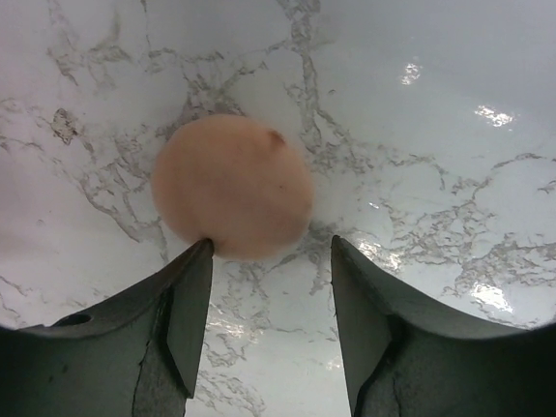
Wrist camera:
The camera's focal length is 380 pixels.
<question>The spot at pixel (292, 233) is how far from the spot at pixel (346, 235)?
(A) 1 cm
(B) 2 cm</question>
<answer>(B) 2 cm</answer>
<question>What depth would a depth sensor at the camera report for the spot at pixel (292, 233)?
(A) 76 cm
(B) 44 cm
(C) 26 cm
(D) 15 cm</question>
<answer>(D) 15 cm</answer>
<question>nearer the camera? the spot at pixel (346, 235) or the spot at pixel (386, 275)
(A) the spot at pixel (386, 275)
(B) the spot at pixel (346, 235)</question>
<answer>(A) the spot at pixel (386, 275)</answer>
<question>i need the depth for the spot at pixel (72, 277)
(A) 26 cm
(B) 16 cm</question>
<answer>(B) 16 cm</answer>
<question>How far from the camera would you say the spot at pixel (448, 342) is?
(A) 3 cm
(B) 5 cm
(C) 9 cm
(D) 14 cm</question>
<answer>(B) 5 cm</answer>
